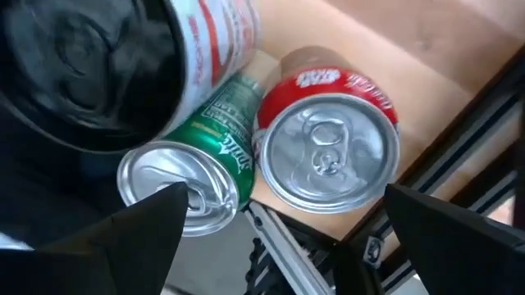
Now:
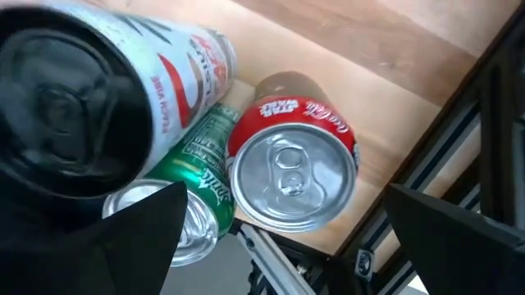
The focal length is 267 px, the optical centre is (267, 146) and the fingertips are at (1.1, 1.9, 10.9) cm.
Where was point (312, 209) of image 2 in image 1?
[345, 190]
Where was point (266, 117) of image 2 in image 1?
[303, 87]
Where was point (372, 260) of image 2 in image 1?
[382, 248]
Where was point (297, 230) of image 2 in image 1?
[325, 212]
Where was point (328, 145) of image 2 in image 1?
[370, 122]
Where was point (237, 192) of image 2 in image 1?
[265, 167]
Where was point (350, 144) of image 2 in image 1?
[393, 122]
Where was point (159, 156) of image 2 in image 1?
[185, 114]
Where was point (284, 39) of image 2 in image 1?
[313, 10]
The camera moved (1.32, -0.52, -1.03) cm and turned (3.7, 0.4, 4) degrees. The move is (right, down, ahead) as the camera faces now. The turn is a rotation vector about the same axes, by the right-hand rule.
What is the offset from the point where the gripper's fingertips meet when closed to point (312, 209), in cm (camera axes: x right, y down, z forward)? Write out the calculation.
Same point in image 1: (345, 190)
Lens distortion: small
With the camera's turn undone = (345, 190) rotated by (-3.7, -0.4, -4) degrees = (347, 202)
Parallax in x = 347 - 312 = 35 px
Pixels from centre = 347 - 267 = 80 px
Depth = (focal length × move right - pixels from centre × move ahead) / parallax = (267 × 1.32 - 80 × (-1.03)) / 35 = (352.44 - (-82.4)) / 35 = 434.84 / 35 = 12.4 cm
Right of the camera = (x - centre x) × depth / focal length = (312 - 267) × 12.4 / 267 = 2.1 cm
Down from the camera = (y - centre y) × depth / focal length = (209 - 146) × 12.4 / 267 = 2.9 cm
Offset = (right, down, depth) - fingertips = (2.1, 2.9, 12.4) - (1.1, 1.9, 10.9) = (1.0, 1.0, 1.5) cm
Would closing now pinch that exact spot? maybe
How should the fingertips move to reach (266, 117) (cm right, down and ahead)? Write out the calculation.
Same point in image 1: (303, 87)
Lens distortion: small
With the camera's turn undone = (303, 87) rotated by (-3.7, -0.4, -4) degrees = (297, 103)
Parallax in x = 297 - 266 = 31 px
Pixels from centre = 297 - 267 = 30 px
Depth = (focal length × move right - pixels from centre × move ahead) / parallax = (267 × 1.32 - 30 × (-1.03)) / 31 = (352.44 - (-30.9)) / 31 = 383.34 / 31 = 12.4 cm
Right of the camera = (x - centre x) × depth / focal length = (266 - 267) × 12.4 / 267 = 0.0 cm
Down from the camera = (y - centre y) × depth / focal length = (117 - 146) × 12.4 / 267 = -1.3 cm
Offset = (right, down, depth) - fingertips = (0.0, -1.3, 12.4) - (1.1, 1.9, 10.9) = (-1.1, -3.2, 1.5) cm
Would closing now pinch that exact spot? no
